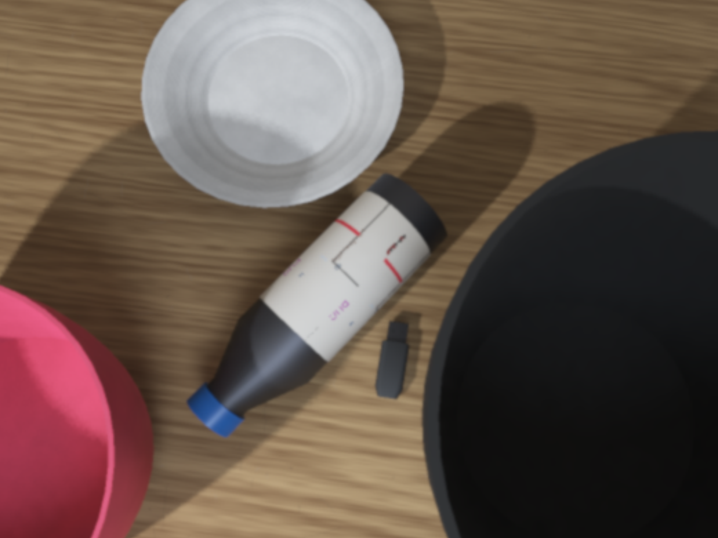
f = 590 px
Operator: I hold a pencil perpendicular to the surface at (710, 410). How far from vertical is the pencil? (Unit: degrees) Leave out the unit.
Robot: 71
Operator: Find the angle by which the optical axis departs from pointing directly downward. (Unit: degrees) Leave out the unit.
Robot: 14
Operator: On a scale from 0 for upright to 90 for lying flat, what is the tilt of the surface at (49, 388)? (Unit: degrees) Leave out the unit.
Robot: 90
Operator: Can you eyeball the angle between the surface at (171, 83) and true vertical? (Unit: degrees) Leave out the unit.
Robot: 59
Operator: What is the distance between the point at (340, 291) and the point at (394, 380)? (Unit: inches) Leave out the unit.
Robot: 2.7
